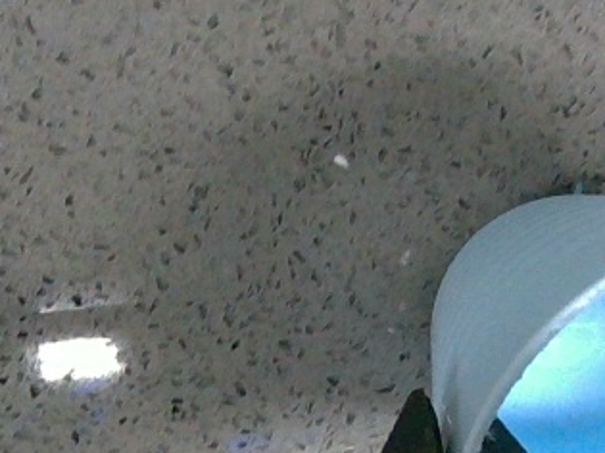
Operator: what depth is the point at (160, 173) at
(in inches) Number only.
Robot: 6.4
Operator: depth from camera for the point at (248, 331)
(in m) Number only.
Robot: 0.168
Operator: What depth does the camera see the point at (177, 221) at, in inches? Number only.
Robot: 6.5
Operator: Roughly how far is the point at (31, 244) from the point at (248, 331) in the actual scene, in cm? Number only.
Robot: 4.8
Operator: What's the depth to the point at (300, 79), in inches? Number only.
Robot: 6.5
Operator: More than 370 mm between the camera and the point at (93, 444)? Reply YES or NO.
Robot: NO
